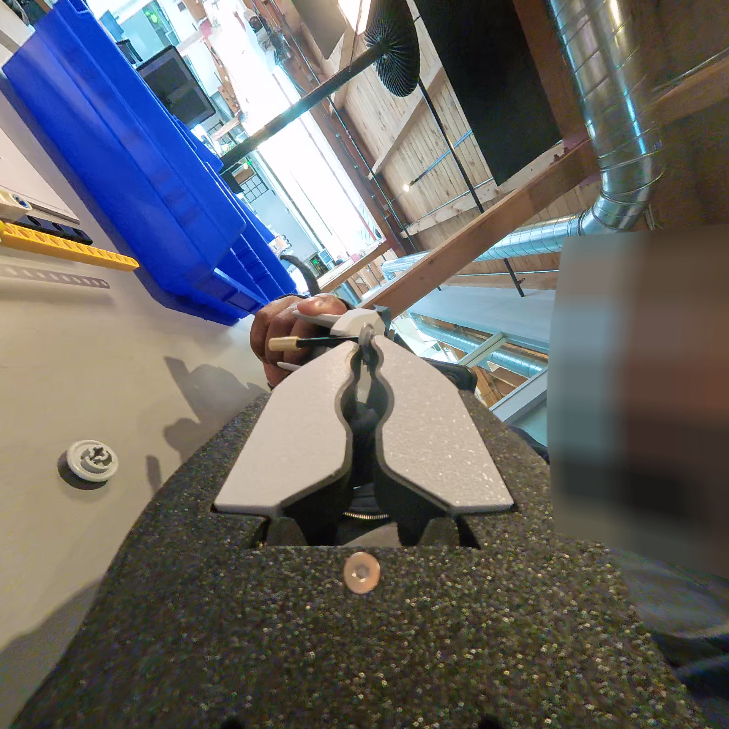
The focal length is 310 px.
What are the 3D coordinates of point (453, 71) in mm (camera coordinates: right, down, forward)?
(523, -1731, 1805)

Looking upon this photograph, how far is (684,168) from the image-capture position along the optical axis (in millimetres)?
2007

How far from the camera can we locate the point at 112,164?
11.41 inches

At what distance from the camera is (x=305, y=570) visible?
0.05m

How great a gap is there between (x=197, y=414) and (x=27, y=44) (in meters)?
0.40

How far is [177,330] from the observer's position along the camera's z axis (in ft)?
0.89

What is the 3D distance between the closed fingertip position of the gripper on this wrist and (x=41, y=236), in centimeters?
16.7

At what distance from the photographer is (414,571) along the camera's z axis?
0.163ft

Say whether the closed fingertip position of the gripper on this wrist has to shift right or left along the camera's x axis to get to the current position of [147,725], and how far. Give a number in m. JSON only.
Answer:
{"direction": "left", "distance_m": 0.025}

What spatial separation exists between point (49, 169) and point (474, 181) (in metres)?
4.57

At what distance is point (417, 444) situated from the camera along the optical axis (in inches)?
3.04

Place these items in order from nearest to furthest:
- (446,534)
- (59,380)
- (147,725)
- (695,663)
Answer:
(147,725)
(446,534)
(59,380)
(695,663)

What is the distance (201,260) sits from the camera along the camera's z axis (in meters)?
0.29

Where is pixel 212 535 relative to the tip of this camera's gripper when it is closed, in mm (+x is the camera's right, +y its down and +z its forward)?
(-28, 42, -86)

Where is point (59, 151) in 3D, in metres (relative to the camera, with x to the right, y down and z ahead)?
(-0.292, -0.204, 0.292)

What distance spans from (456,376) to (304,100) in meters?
1.66

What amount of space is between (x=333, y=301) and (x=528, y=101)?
2.58 m

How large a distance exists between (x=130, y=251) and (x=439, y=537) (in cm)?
35.4

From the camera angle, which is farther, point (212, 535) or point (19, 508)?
point (19, 508)

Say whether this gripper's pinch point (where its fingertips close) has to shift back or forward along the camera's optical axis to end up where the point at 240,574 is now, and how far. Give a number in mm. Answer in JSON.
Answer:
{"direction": "back", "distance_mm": 95}

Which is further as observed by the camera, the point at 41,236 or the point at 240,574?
the point at 41,236

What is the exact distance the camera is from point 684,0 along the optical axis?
1.61 metres

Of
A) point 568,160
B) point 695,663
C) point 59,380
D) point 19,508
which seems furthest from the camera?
point 568,160

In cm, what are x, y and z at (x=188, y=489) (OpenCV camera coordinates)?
(-3.8, 2.7, 6.7)

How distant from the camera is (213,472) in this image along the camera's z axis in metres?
0.07

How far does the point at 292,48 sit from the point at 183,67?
5.15m

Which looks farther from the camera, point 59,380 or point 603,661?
point 59,380
